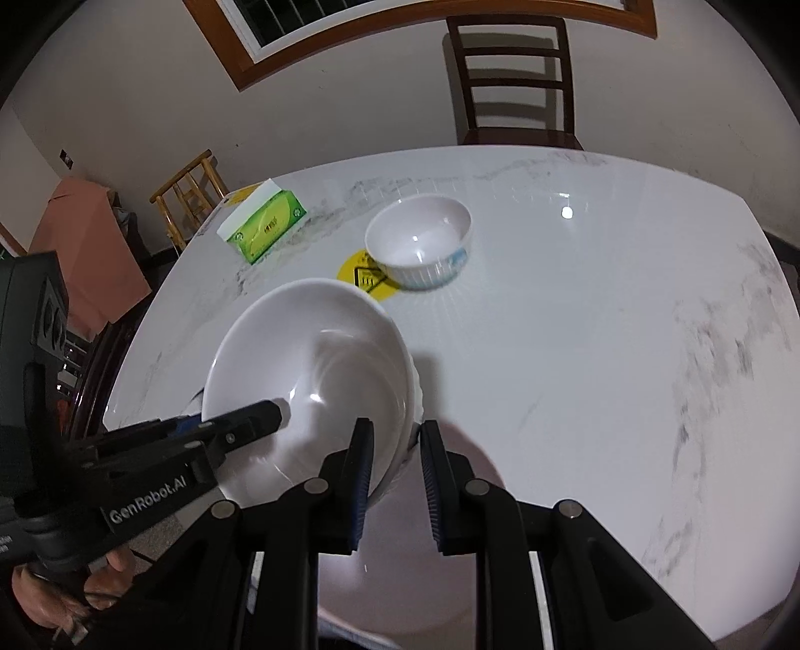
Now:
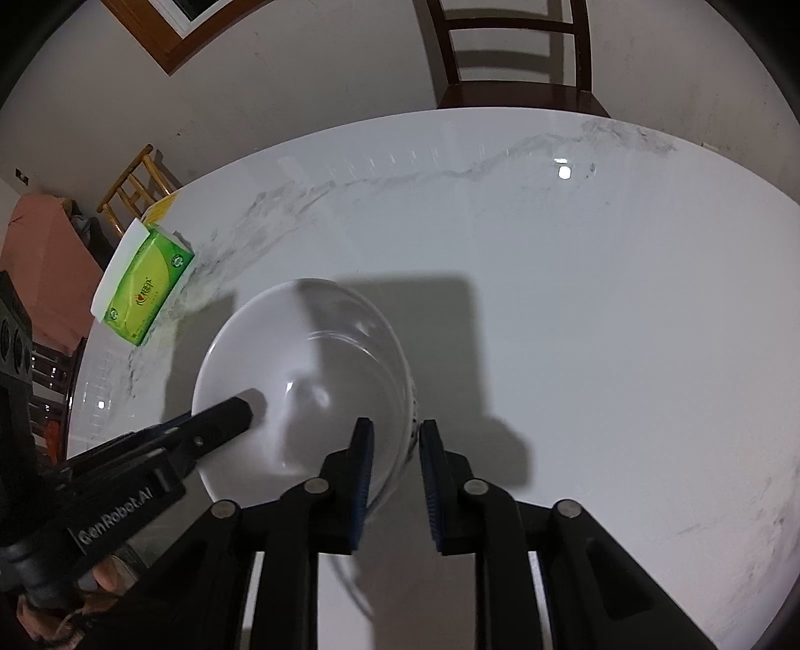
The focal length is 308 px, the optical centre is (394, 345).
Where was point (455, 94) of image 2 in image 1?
[473, 136]
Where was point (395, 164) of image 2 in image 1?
[445, 171]
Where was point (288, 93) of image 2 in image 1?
[341, 124]
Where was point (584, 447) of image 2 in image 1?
[545, 267]
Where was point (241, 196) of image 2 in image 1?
[341, 183]
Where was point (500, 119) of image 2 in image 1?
[502, 150]
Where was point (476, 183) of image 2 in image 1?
[488, 180]
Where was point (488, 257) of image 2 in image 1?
[495, 207]
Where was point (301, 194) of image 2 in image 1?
[390, 182]
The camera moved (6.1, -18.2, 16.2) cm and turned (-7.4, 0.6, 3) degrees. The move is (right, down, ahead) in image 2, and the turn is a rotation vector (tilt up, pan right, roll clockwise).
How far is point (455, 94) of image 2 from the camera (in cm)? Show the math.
In image 1: (473, 136)
Lens distortion: too large to triangulate
Depth by eye ≈ 50.5 cm
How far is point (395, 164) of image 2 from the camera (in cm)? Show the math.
In image 1: (445, 171)
Lens distortion: too large to triangulate
Depth by eye ≈ 23.5 cm
